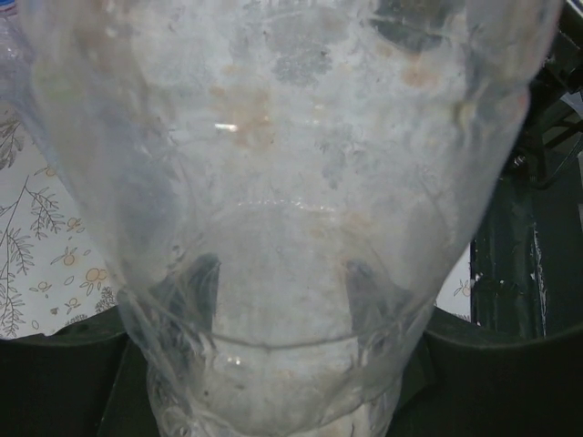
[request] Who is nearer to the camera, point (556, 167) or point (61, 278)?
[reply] point (61, 278)
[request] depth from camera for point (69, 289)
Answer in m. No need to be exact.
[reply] 0.28 metres
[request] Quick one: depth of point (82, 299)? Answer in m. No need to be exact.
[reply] 0.28 metres
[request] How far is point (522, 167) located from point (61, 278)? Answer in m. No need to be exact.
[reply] 0.46 metres
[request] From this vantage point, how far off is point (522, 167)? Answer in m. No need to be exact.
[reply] 0.39 metres
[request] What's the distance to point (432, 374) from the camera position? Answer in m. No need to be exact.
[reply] 0.06 metres
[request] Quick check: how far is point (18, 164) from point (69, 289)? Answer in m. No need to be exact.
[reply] 0.13 metres
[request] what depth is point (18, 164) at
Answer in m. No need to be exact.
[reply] 0.32 metres
